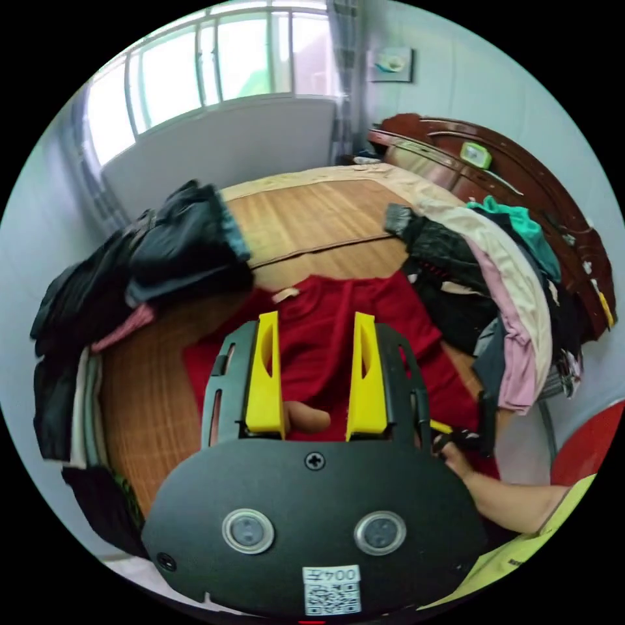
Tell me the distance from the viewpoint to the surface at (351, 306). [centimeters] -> Estimated at 56.4 cm.
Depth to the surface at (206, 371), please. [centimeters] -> 45.7 cm, roughly.
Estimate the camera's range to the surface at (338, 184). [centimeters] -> 119.3 cm.
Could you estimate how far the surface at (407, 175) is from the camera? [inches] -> It's 50.3 in away.
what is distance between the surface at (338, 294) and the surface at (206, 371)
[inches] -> That's roughly 18.6 in.
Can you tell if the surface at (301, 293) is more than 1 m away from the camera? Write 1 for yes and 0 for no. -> 0
